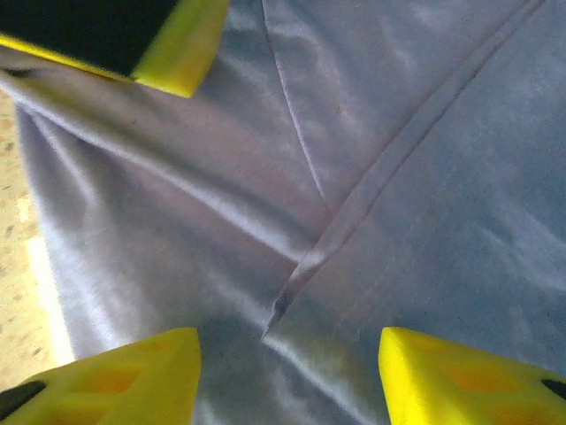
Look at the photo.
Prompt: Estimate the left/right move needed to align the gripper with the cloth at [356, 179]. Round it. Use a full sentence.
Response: The lateral shift required before the jaws line up with the cloth is 2 cm to the right.

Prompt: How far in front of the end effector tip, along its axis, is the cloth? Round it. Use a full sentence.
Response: For the fingertips to be even with the cloth, the arm must advance 4 cm.

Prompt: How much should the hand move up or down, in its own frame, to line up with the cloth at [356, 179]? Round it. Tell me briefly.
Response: Move the gripper 3 cm up.

